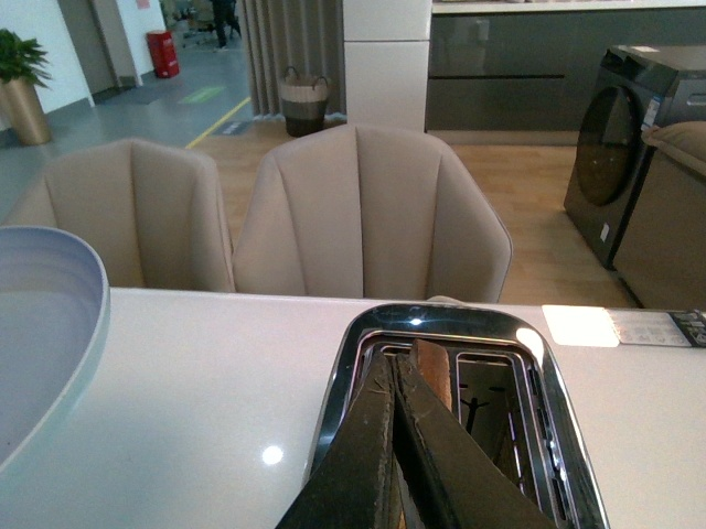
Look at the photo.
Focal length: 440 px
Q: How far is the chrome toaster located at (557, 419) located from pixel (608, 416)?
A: 12.0 inches
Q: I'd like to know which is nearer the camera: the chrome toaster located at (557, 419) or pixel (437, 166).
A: the chrome toaster located at (557, 419)
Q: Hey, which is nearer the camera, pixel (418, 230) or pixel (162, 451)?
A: pixel (162, 451)
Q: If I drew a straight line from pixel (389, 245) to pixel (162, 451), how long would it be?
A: 21.6 inches
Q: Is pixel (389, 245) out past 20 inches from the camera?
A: yep
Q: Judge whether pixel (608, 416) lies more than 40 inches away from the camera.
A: nope
